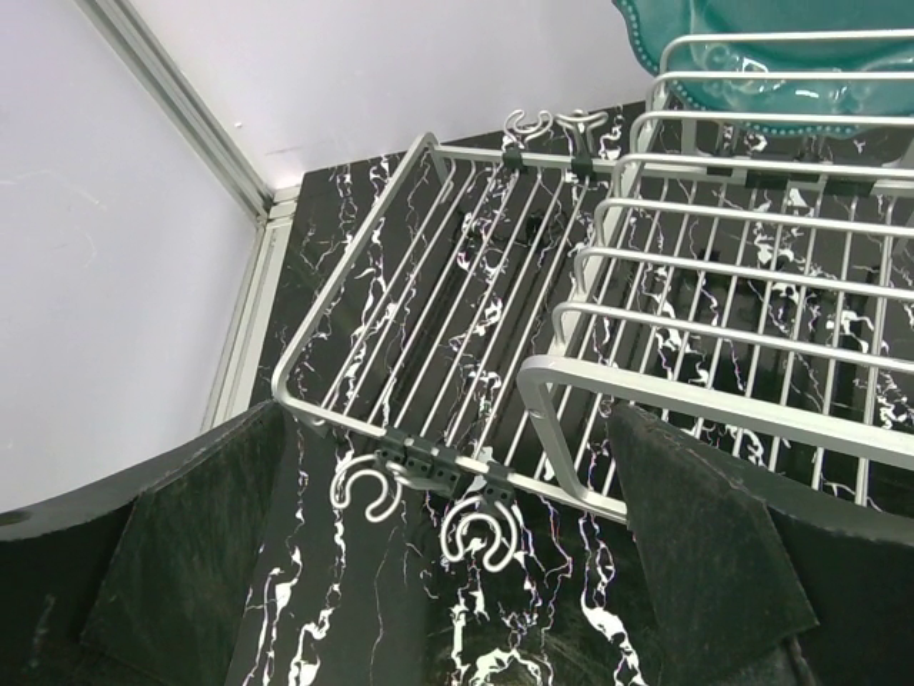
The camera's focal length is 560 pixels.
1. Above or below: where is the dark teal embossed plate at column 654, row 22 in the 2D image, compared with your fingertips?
above
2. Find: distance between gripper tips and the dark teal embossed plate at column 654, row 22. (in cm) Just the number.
26.2
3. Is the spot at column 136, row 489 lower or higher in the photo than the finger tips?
lower
